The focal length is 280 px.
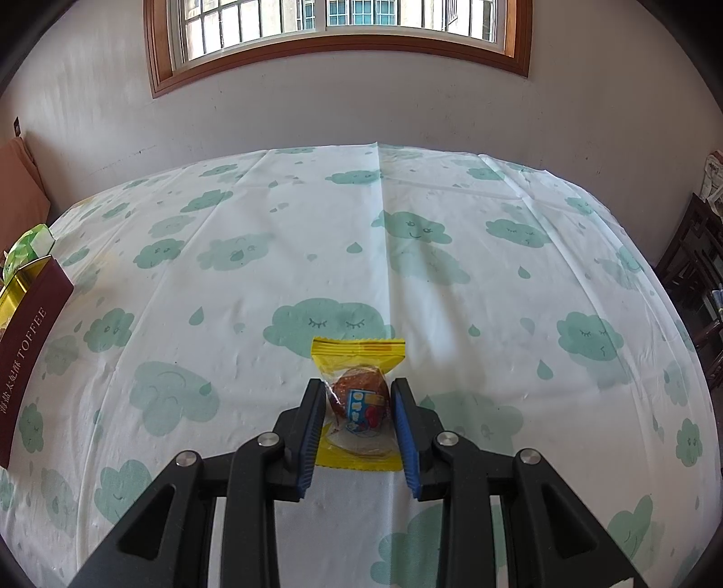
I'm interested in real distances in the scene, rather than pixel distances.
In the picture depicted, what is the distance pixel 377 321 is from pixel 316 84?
103.3 centimetres

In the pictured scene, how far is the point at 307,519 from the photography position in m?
0.09

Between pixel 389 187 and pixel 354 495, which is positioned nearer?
pixel 354 495

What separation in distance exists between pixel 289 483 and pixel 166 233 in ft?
0.93

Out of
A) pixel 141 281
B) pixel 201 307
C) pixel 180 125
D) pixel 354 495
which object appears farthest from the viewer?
pixel 180 125

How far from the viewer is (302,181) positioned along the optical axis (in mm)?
288

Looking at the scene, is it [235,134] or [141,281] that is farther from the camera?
[235,134]

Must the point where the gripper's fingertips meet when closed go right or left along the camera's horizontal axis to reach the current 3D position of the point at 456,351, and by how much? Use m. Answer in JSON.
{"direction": "right", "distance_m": 0.053}

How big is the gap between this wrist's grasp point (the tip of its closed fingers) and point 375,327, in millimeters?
40

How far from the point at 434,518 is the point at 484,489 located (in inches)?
2.20

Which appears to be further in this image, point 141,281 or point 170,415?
point 141,281

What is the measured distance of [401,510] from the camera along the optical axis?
0.09m

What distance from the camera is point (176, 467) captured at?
5.7 cm

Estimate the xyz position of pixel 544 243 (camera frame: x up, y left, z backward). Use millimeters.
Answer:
(66, -180, -215)

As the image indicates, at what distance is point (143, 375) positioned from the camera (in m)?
0.13

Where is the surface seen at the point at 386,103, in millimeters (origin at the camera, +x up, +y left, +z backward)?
(757, -111, -795)

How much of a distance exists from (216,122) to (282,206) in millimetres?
1041

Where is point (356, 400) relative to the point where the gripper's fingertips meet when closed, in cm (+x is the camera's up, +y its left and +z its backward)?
(0.3, 0.1, 2.7)

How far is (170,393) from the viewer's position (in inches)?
4.97

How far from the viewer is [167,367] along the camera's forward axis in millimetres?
137

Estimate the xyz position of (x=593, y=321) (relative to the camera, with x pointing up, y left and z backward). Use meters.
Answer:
(-0.007, -0.181, -0.154)

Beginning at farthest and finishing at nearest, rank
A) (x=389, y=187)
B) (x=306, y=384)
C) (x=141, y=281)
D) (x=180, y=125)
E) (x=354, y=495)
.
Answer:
1. (x=180, y=125)
2. (x=389, y=187)
3. (x=141, y=281)
4. (x=306, y=384)
5. (x=354, y=495)

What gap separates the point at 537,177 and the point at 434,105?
2.265ft

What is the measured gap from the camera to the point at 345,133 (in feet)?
2.94

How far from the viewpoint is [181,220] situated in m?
0.25

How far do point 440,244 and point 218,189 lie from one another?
273mm

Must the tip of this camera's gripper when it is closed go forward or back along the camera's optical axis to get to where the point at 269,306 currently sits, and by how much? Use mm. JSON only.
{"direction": "forward", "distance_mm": 38}
